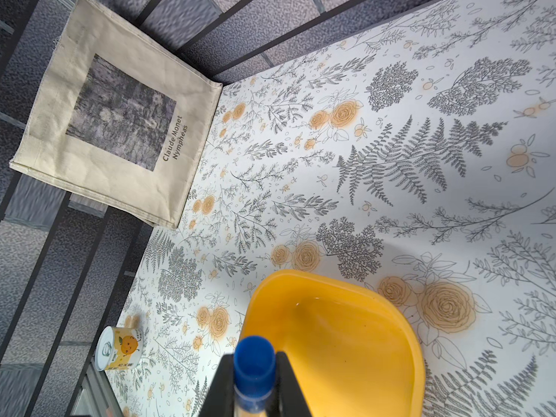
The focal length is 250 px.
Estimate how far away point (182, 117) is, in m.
0.58
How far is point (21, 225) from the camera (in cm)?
53.4
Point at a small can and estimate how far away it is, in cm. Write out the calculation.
Location: (119, 346)
Edges: (97, 348), (141, 350)
Apparent size = sqrt((141 - 97)^2 + (350 - 348)^2) = 44 px
True size: about 8.5 cm
Distance = focal length * true size / apparent size = 250 * 8.5 / 44 = 48.3 cm
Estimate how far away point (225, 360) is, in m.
0.09
